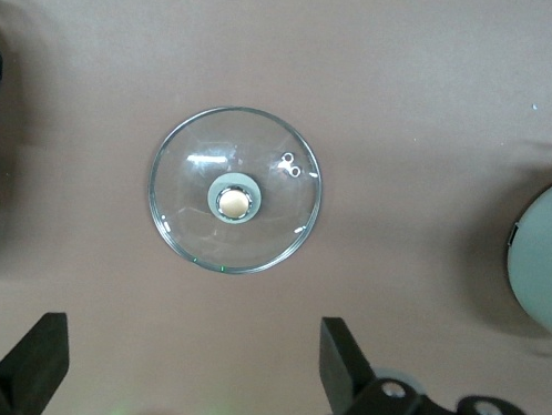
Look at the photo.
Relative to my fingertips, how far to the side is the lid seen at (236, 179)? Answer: Right 29 millimetres
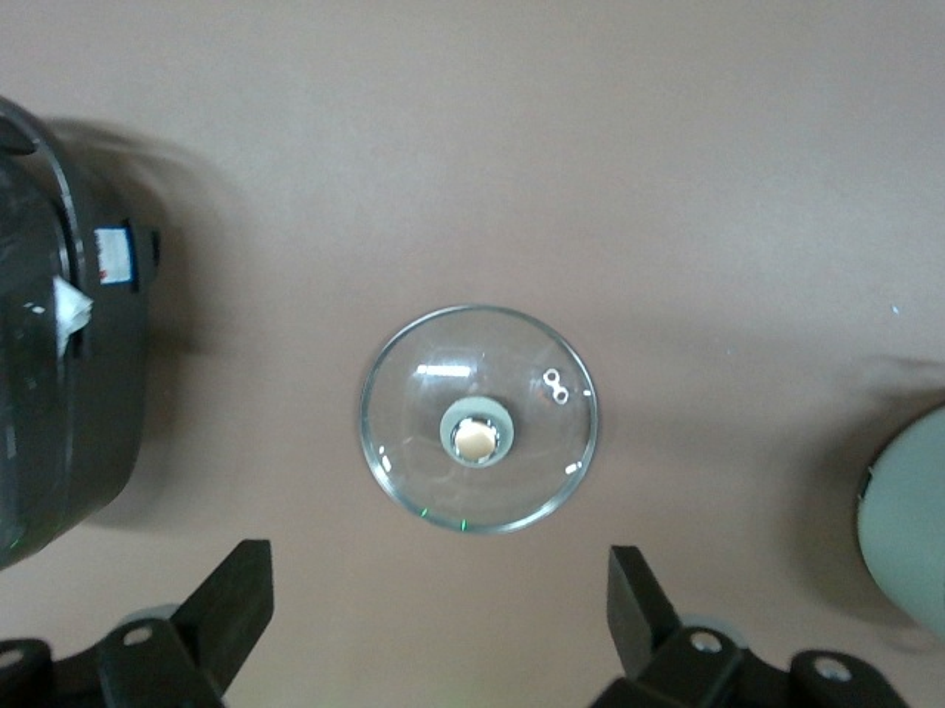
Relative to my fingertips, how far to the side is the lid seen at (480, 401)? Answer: Right 13 millimetres
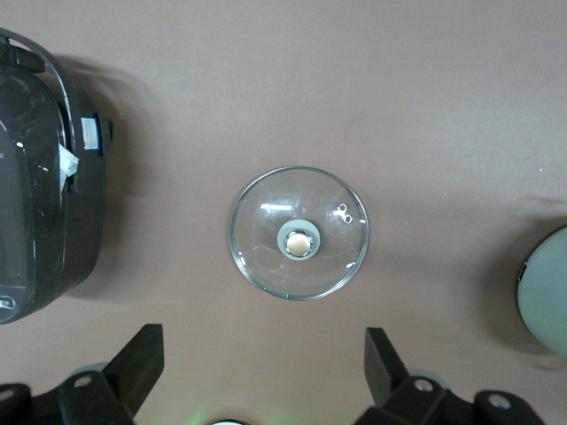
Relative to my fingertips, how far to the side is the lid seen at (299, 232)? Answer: Right 31 millimetres
